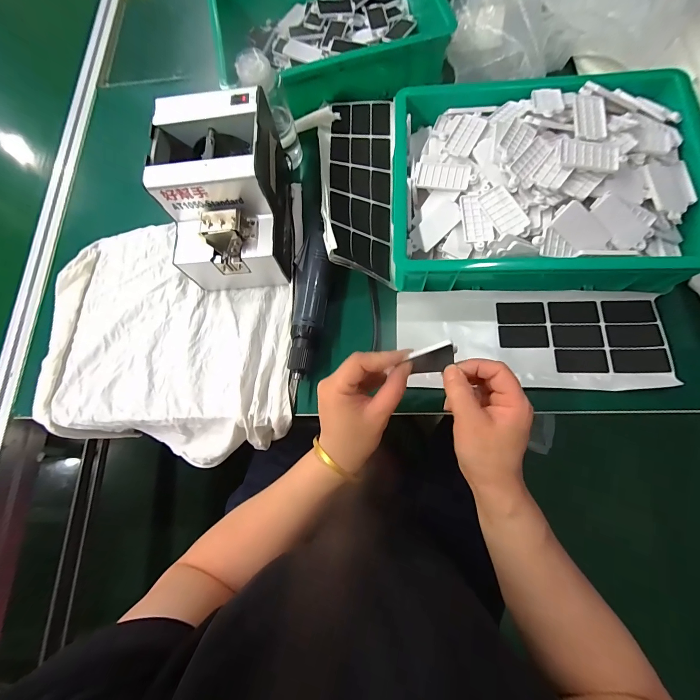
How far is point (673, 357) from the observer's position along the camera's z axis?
0.377m

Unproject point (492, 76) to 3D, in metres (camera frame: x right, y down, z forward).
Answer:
(0.212, -0.409, 0.488)

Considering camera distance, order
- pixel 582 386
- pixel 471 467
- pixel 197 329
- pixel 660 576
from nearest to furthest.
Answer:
pixel 471 467, pixel 582 386, pixel 197 329, pixel 660 576

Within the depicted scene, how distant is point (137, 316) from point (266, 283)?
188 millimetres

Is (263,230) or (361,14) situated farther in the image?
(361,14)

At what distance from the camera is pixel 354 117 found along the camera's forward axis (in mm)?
498

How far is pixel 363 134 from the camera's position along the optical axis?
49.4cm

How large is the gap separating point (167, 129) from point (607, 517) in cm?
145.0

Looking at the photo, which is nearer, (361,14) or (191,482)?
(361,14)

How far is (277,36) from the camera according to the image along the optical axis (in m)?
0.530

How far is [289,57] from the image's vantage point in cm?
51.9

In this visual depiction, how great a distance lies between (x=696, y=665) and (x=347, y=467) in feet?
3.693

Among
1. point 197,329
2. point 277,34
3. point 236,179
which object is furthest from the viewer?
point 277,34

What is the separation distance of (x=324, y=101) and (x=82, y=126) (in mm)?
444

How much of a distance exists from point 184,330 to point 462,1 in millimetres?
606

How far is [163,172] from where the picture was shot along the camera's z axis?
1.121 feet

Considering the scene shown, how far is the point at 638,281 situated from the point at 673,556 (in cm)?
99.0

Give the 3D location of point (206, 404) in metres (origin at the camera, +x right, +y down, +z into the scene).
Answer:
(-0.186, 0.071, 0.418)

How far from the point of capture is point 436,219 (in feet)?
1.289

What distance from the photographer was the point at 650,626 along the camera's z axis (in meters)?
0.888

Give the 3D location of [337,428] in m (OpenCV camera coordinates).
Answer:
(-0.013, 0.074, 0.306)

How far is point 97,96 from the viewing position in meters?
0.574

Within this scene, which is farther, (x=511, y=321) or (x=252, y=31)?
(x=252, y=31)
